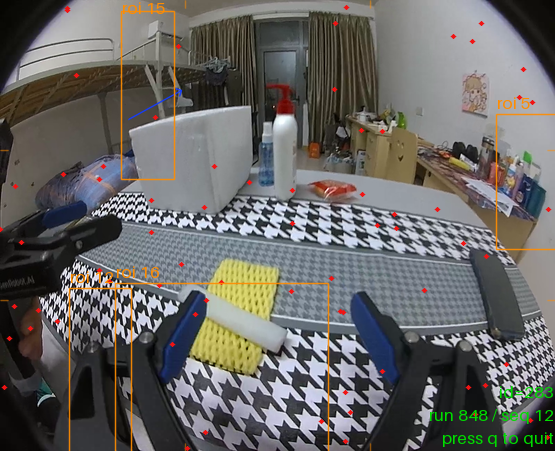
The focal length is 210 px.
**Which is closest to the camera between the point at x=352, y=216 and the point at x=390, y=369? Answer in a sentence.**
Pretty sure it's the point at x=390, y=369.

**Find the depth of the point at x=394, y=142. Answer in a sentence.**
I'd estimate 100.5 cm.

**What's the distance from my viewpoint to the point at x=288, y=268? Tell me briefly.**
Estimated at 23.3 cm.

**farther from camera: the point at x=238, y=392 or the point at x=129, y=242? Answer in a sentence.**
It would be the point at x=129, y=242.

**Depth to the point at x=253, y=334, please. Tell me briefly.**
Close to 14.7 cm.

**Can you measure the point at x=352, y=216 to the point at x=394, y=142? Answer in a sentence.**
It's about 101.6 cm.

